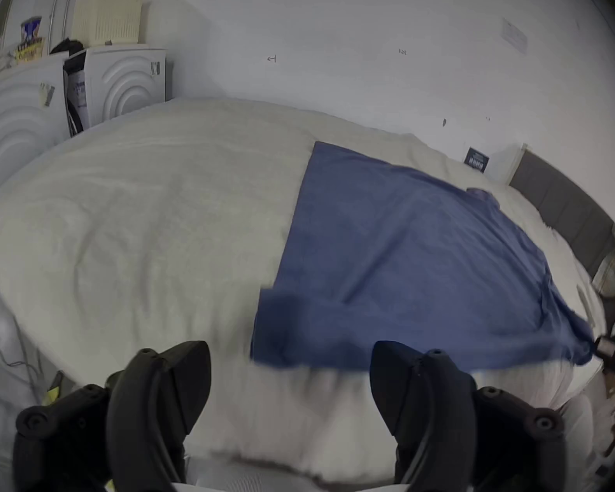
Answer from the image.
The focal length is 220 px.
Depth reading at point 443,142?
=> about 1.032 metres
Is point 455,271 more remote from the camera than point 236,134?
=> no
Work out whether point 143,114 or point 261,414 is the more distant one.
=> point 143,114
